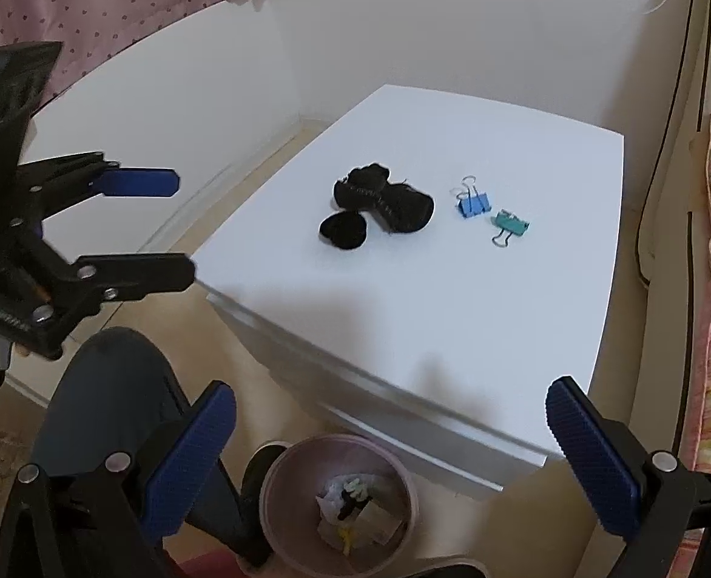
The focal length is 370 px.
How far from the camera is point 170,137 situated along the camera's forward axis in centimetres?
101.4

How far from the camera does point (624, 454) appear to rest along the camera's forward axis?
63 mm

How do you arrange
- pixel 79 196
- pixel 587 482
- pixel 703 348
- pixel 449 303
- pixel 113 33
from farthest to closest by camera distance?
pixel 113 33 > pixel 703 348 > pixel 449 303 > pixel 79 196 > pixel 587 482

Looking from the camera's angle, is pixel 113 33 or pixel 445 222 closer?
pixel 445 222

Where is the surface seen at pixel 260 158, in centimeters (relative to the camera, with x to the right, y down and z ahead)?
(-37.1, -49.4, 134.1)

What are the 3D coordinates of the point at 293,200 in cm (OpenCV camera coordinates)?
(-6.2, -8.7, 35.9)

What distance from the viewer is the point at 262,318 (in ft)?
0.924

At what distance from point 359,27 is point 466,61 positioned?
1.191 feet

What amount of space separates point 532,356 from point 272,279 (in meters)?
0.205

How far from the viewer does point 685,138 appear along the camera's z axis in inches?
19.23

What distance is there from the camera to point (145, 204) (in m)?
1.034

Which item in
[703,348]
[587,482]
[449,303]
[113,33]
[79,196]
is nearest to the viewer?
[587,482]

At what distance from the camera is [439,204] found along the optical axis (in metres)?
0.317

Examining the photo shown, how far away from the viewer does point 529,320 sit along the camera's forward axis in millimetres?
234

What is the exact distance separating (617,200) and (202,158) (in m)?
1.216

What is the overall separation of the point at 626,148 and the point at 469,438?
96.5cm

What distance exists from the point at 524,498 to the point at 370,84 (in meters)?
1.231

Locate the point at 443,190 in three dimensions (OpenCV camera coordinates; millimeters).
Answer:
(80, -91, 328)

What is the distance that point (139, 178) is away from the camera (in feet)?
0.665

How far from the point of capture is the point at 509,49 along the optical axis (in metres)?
0.772

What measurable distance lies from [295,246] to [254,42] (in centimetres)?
117.5

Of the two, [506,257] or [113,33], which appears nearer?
[506,257]

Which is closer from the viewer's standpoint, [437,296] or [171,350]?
[437,296]
